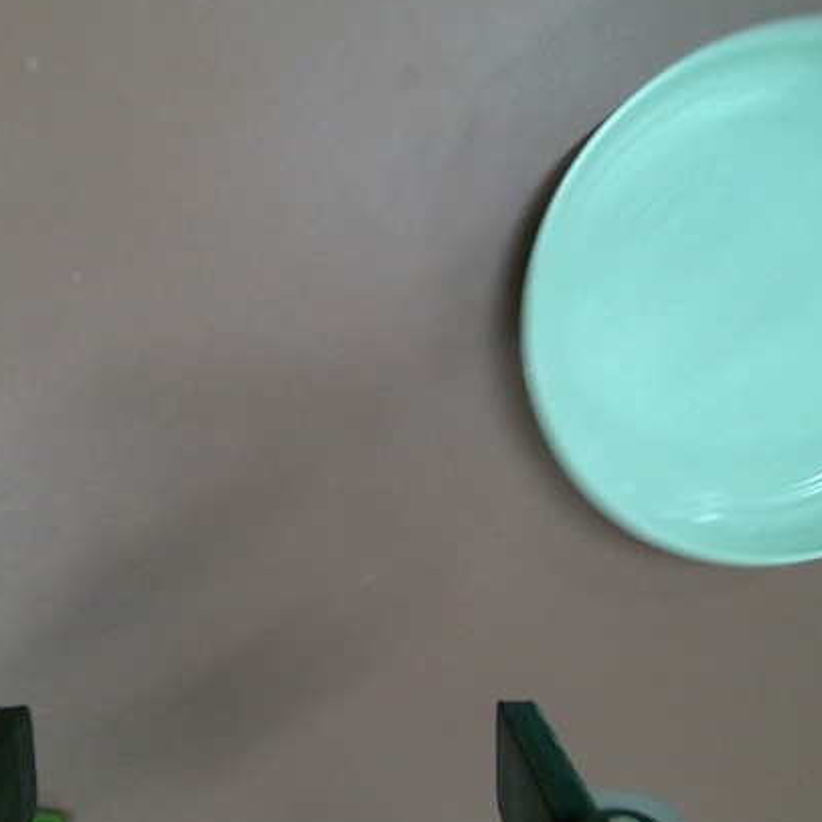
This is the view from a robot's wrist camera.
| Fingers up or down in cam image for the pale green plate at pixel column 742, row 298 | up |
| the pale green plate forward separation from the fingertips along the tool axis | 6.0 inches |
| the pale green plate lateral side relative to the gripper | right |
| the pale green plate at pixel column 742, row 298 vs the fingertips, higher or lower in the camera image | higher |
